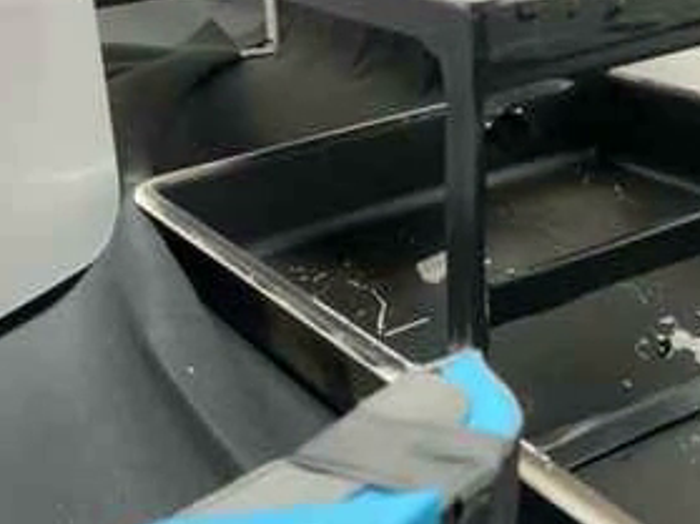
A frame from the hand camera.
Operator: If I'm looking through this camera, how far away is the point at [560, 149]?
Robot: Around 61.1cm.
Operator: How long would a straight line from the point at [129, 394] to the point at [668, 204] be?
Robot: 29.6cm or so.
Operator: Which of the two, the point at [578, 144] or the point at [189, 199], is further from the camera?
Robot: The point at [578, 144], by depth.
